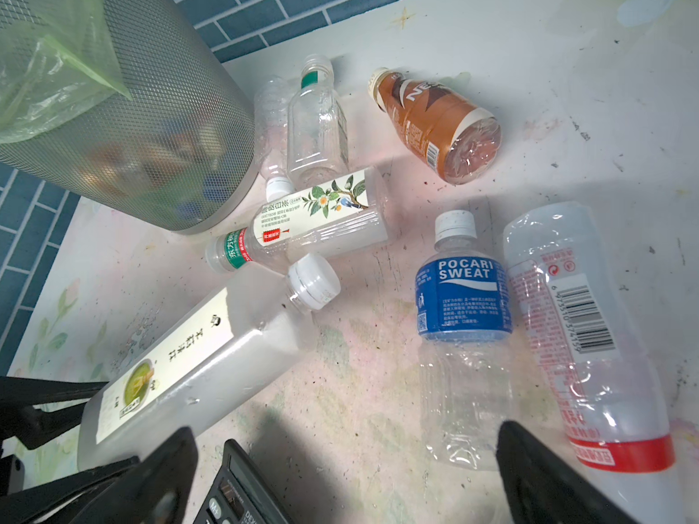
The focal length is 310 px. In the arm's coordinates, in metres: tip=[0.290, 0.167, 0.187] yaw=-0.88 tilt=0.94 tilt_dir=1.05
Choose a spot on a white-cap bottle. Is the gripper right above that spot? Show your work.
White-cap bottle: at (246, 333)
Where the gripper would land: (425, 419)
Gap right in the picture ≈ -0.063 m
Gap up in the picture ≈ 0.040 m
Picture right, in the arm's axes = (cos(yaw), sin(yaw)) = (cos(-0.88), sin(-0.88)) = (0.637, -0.771)
Picture up, in the arm's axes = (-sin(yaw), cos(yaw)) = (0.771, 0.637)
Move = gap right × picture right + gap up × picture up = -0.063 × (0.637, -0.771) + 0.040 × (0.771, 0.637) = (-0.009, 0.074) m
Target = tip + move = (0.290, 0.167) + (-0.009, 0.074) = (0.281, 0.241) m
Length of the move = √((-0.009)² + 0.074²) = 0.075 m
Lined up (within 0.02 m)? 0.075 ≥ 0.02, so no
